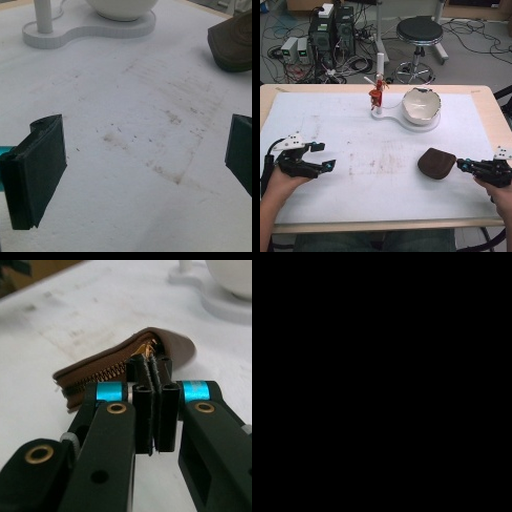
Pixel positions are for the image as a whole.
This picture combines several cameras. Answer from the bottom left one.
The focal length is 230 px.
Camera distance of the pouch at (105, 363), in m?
0.168 m

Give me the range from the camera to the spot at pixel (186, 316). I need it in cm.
29.1 cm

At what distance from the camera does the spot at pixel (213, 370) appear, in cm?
20.7 cm

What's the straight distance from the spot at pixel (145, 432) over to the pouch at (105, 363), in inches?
3.4 in

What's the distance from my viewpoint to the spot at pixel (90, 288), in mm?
472 mm

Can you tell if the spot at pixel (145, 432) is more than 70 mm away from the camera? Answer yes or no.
Yes

